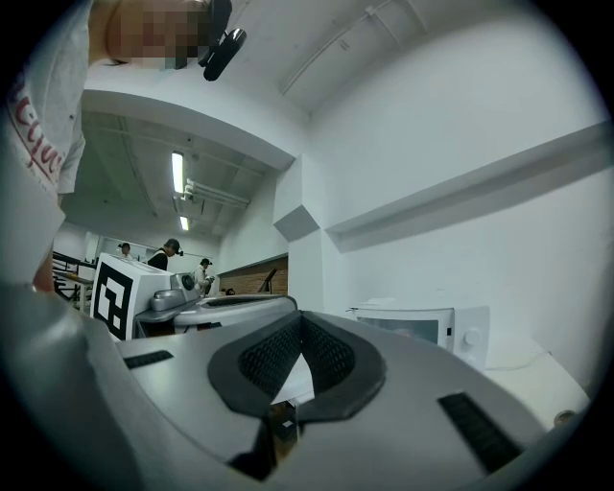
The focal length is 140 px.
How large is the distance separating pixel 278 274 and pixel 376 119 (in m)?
1.792

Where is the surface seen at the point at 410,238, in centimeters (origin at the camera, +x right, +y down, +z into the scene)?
(55.7, -1.8, 67.3)

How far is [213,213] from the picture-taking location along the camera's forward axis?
13.221 ft

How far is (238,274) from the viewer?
315.1 cm

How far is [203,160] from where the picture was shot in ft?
7.545

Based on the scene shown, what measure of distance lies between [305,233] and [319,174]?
51.8 centimetres

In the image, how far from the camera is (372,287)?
0.790 metres

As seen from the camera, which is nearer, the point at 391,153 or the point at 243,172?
the point at 391,153

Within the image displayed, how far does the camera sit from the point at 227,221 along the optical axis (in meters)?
4.472

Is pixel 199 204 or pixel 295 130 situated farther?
pixel 199 204

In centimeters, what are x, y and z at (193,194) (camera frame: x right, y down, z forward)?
(-239.0, -101.5, 255.8)

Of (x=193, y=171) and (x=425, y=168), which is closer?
(x=425, y=168)

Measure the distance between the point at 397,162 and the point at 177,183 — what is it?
3564mm

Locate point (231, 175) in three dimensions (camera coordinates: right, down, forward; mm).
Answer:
(-1545, -1401, 2693)

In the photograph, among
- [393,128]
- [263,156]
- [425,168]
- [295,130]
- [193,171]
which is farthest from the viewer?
[193,171]

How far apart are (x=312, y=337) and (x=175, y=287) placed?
14.3cm

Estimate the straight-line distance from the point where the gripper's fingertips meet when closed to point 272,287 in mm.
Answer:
1815

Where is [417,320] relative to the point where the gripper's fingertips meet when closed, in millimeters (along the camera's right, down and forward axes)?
(367, 201, 255)

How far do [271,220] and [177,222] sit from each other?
17.123 feet

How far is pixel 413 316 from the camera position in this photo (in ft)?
1.118

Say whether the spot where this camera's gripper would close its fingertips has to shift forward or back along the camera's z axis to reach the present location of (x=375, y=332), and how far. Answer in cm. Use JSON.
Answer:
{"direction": "back", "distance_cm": 3.3}

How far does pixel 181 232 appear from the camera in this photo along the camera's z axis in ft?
15.085

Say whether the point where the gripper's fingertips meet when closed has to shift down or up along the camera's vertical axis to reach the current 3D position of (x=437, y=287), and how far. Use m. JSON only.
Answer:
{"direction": "down", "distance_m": 0.160}

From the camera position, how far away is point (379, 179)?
0.707 metres

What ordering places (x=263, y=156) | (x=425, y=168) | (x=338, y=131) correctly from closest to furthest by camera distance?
(x=425, y=168)
(x=338, y=131)
(x=263, y=156)

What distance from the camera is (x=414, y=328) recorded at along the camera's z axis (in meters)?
0.374

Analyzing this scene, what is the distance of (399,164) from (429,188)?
0.210m
